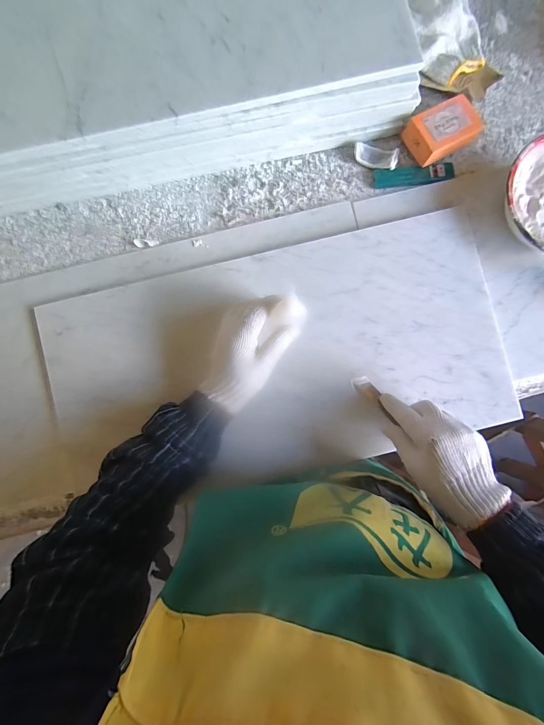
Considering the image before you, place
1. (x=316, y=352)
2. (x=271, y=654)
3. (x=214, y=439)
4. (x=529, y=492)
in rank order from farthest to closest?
(x=529, y=492) → (x=316, y=352) → (x=214, y=439) → (x=271, y=654)

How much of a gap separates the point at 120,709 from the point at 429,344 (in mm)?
434

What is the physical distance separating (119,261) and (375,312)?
1.181 feet

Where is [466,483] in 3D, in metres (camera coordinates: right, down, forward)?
(0.196, 0.123, 0.303)

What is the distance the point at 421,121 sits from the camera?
40.5 cm

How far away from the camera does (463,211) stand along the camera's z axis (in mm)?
419

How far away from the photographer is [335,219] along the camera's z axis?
16.79 inches

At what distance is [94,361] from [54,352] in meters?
0.058

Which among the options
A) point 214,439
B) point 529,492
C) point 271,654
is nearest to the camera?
point 271,654

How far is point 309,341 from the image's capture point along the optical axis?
1.335ft

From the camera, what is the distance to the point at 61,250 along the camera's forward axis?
1.406 ft

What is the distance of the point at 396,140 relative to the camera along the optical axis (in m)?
0.442

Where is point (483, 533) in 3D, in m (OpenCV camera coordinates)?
(0.205, 0.166, 0.290)

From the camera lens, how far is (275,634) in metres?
0.161

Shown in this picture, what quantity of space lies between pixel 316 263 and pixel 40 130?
0.354m

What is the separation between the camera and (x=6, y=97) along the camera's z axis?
0.340 metres

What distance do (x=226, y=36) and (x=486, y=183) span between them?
0.393 meters

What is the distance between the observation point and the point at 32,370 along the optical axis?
1.343ft

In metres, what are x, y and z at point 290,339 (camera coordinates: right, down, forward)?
(0.021, -0.027, 0.350)

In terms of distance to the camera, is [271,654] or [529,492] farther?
[529,492]

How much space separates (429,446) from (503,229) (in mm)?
338

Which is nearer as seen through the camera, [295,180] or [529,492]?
[295,180]

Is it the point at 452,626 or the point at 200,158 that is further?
the point at 200,158
